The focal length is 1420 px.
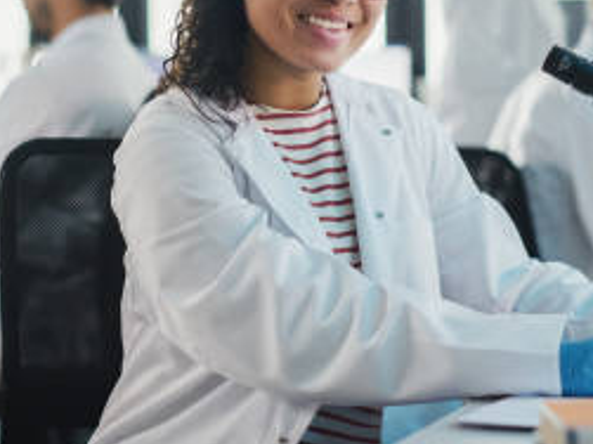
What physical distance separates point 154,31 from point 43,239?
4614mm

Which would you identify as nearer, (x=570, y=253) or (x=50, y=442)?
(x=50, y=442)

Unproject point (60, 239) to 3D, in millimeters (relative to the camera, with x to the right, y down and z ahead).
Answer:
(-317, 24, 1902)

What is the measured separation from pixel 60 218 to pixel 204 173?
0.38 meters

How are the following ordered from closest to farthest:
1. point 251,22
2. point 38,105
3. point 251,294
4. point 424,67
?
point 251,294
point 251,22
point 38,105
point 424,67

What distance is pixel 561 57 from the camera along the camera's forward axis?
1704 millimetres

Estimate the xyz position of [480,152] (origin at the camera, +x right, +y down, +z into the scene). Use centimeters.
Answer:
(30, -11, 232)

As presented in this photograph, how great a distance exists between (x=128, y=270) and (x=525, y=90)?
1.60 m

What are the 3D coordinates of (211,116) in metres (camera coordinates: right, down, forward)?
(-0.10, -0.13, 1.72)

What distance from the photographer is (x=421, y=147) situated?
199 centimetres

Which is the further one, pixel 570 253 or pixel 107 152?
pixel 570 253

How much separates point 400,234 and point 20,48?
16.3ft

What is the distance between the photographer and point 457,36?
14.6 ft

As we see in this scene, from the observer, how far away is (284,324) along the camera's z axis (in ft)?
4.77

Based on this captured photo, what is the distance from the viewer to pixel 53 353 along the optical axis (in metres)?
1.91

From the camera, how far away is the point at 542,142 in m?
2.93

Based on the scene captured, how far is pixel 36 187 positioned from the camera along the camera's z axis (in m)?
1.90

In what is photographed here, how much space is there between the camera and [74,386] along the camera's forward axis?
190 cm

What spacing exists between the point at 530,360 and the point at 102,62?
153cm

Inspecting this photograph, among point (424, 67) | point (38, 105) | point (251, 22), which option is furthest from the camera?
point (424, 67)

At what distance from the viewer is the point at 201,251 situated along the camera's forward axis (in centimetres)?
152

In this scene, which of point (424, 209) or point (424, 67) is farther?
point (424, 67)

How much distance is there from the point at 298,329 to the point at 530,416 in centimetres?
26
